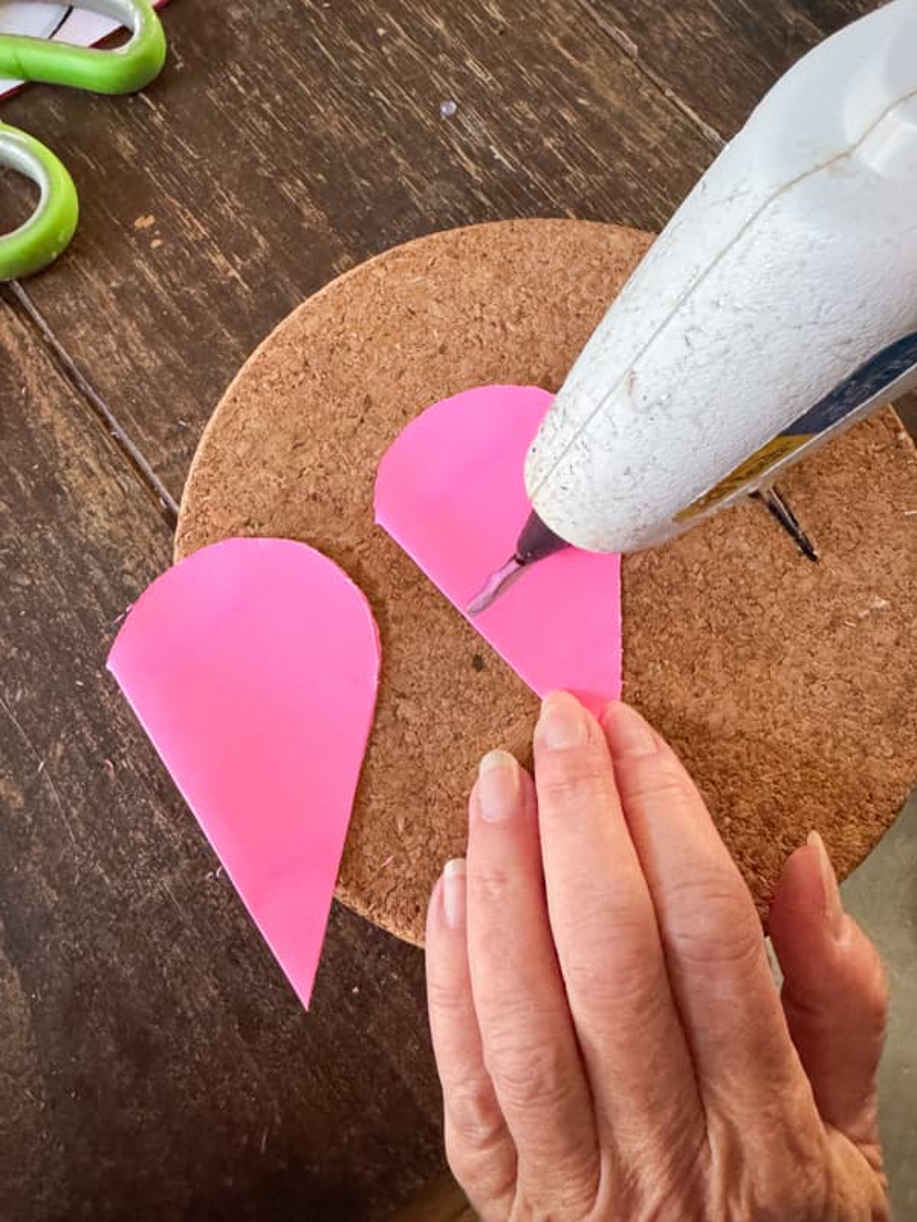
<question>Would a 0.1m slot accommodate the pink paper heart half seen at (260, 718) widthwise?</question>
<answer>yes</answer>
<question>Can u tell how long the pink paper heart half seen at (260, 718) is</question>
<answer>~0.098m</answer>
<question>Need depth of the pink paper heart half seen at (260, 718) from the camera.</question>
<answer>~0.305m</answer>
